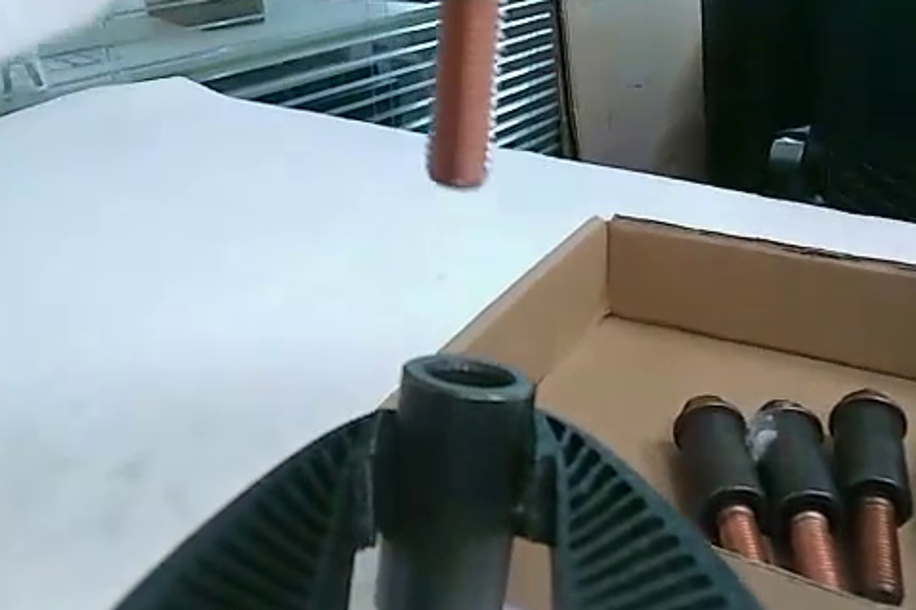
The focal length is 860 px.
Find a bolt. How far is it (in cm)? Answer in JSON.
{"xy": [869, 427], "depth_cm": 23.3}
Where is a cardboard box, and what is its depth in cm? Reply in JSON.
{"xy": [643, 314], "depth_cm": 32.8}
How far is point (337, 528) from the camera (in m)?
0.103
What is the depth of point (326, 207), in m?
0.481
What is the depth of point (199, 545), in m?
0.097
